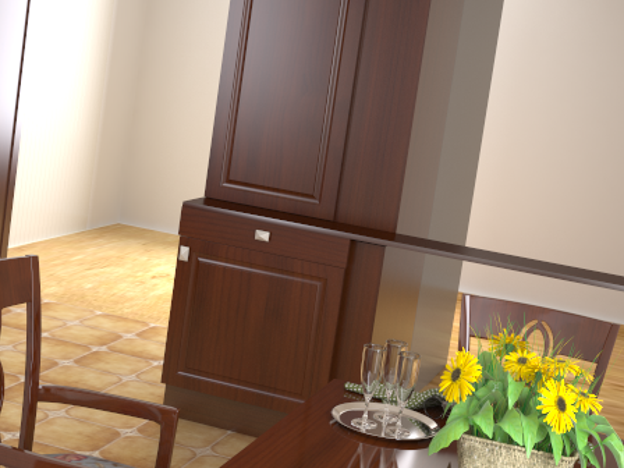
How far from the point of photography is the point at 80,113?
757cm

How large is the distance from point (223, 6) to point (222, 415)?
163 inches

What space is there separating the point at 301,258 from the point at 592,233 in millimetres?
3614

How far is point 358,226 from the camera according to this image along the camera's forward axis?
14.3ft

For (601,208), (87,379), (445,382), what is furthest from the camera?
(601,208)

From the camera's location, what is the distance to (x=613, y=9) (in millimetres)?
7234

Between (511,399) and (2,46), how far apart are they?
13.5 feet

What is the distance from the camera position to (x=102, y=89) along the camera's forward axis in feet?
25.5

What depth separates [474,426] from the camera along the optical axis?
6.73 feet

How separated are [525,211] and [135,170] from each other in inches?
104

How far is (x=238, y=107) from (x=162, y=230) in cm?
396

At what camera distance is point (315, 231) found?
13.8ft

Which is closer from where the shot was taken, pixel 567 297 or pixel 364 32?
pixel 364 32

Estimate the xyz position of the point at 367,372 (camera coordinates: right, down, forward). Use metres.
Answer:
(0.10, 0.25, 2.25)

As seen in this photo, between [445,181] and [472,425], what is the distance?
2.95 meters

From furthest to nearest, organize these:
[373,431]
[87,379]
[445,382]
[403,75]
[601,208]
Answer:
[601,208]
[87,379]
[403,75]
[373,431]
[445,382]

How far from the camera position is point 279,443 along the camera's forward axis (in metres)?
2.12

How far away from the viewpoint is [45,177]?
7318 millimetres

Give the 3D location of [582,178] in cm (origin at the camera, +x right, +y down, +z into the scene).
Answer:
(163, -33, 741)

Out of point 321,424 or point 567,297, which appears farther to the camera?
point 567,297

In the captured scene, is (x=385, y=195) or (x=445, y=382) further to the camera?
(x=385, y=195)

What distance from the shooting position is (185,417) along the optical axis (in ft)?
14.8

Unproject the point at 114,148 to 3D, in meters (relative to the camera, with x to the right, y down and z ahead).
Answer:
(-1.30, -0.57, 8.12)
